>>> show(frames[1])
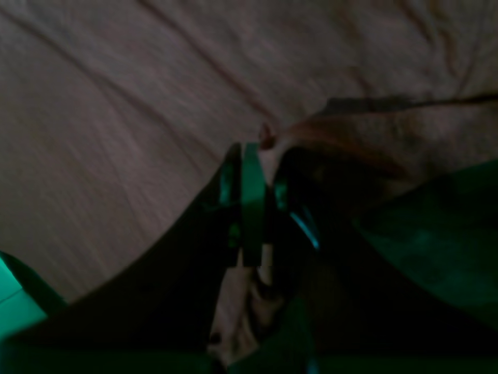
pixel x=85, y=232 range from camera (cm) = 34
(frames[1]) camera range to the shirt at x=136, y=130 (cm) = 21
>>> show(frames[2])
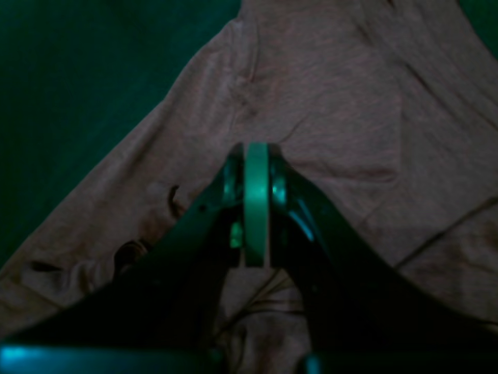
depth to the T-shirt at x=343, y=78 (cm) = 17
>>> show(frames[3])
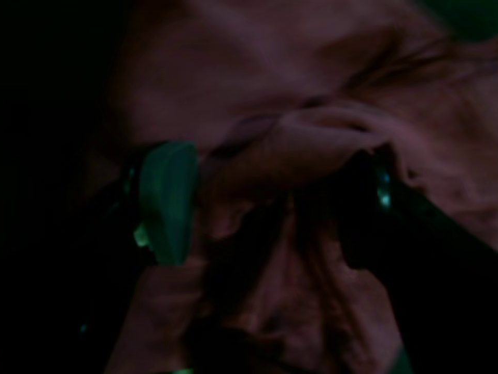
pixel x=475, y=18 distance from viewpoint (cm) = 15
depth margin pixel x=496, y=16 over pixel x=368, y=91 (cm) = 4
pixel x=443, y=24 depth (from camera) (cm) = 14
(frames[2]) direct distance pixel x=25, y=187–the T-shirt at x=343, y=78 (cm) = 28
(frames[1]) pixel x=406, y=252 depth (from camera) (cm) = 13
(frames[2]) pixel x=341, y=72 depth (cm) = 17
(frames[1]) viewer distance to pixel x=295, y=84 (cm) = 13
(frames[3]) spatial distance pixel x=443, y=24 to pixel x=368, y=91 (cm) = 8
